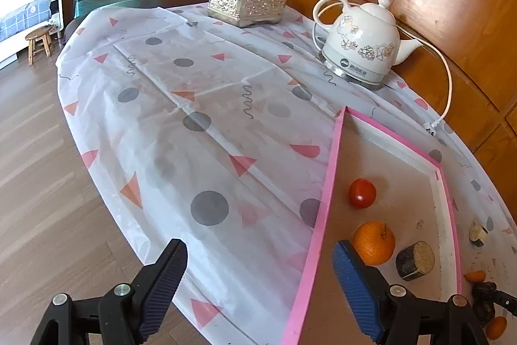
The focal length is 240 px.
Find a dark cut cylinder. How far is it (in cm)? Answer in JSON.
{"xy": [415, 260], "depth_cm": 17.5}
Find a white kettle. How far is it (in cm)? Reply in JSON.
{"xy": [363, 41], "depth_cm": 35.2}
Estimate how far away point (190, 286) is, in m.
0.169
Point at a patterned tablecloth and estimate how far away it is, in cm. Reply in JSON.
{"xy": [203, 126], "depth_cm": 23.9}
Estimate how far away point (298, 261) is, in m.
0.181
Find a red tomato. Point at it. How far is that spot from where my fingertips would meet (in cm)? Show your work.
Where the fingertips would meet: pixel (258, 239), depth ≈ 13.1 cm
Red tomato: pixel (362, 193), depth ≈ 21.3 cm
Forward = object depth − fingertip depth = 21.3 − 13.1 = 8.2 cm
Right of the fingertips ≈ 10.1 cm
Down from the fingertips ≈ -2.0 cm
Straight-line distance = √(forward² + right² + down²) = √(8.2² + 10.1² + (-2.0)²) = 13.2 cm
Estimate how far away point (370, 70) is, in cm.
39.1
